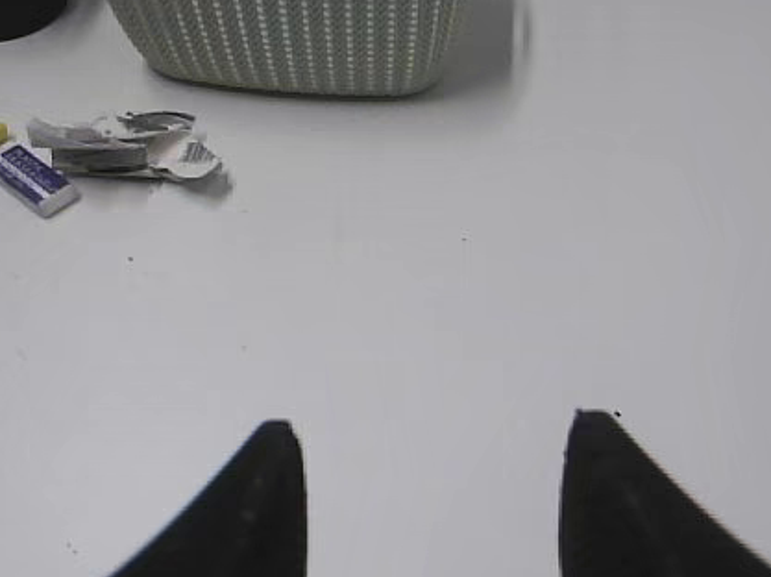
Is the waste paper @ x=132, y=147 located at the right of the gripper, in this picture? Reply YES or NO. NO
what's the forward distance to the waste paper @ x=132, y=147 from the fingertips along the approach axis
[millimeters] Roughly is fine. about 345 millimetres
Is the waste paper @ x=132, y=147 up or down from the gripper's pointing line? down
